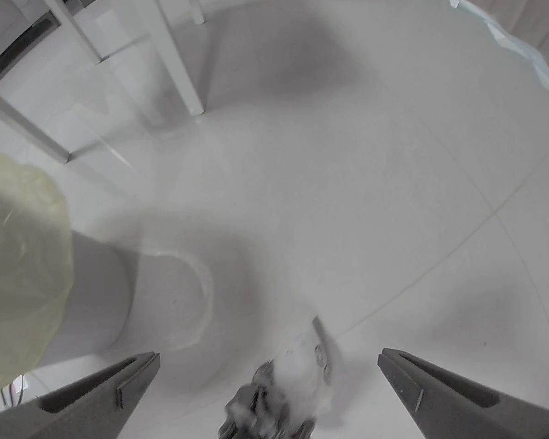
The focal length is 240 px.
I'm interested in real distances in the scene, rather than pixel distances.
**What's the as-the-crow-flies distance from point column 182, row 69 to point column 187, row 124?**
10.5 centimetres.

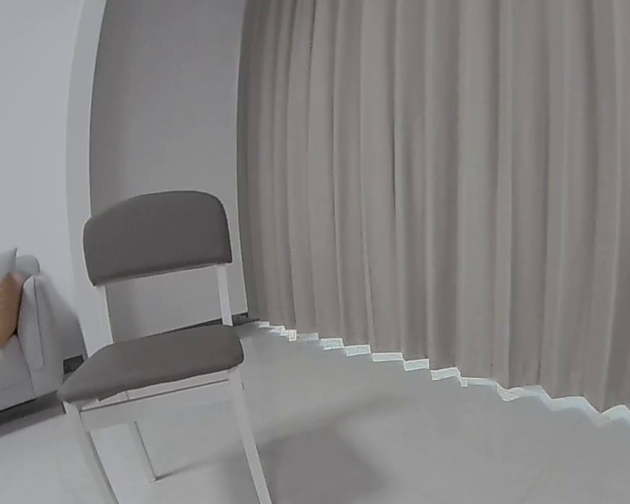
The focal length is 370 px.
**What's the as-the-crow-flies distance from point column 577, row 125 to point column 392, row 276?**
108.2 centimetres.

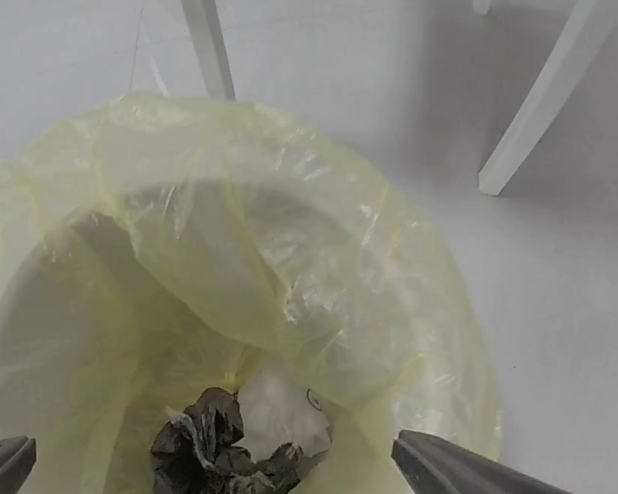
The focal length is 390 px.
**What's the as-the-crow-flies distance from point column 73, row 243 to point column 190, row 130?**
8.8 centimetres.

